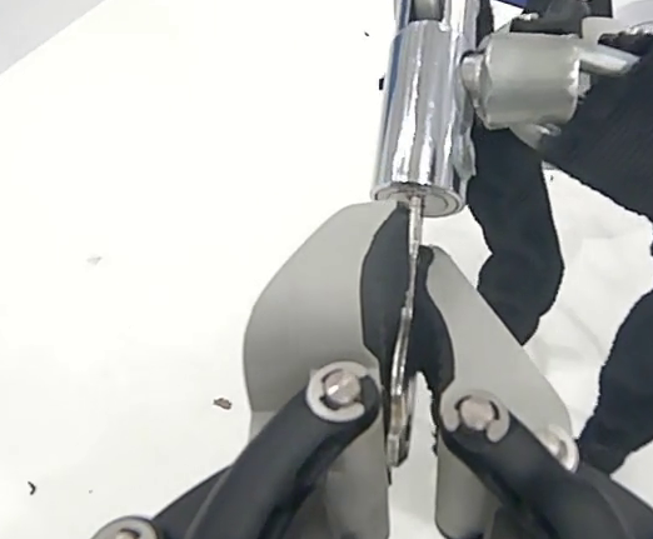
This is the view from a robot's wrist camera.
Prompt: Distance, the spot at (x=440, y=203) to the lock located at (x=425, y=109), in inches?
Response: 0.7

Prompt: When you look at this picture and think about how far things are from the camera, which would you say is nearer, the spot at (x=9, y=56) or the lock located at (x=425, y=109)?
Response: lock located at (x=425, y=109)

Prompt: I'd like the distance from the camera to the spot at (x=395, y=479). Measure in inches.
Response: 12.9

Prompt: Okay, the spot at (x=55, y=91) versus the spot at (x=397, y=161): which one's closer to the camera?
Response: spot at (x=397, y=161)

Prompt: The spot at (x=440, y=203) — depth, in inches?
Response: 4.7

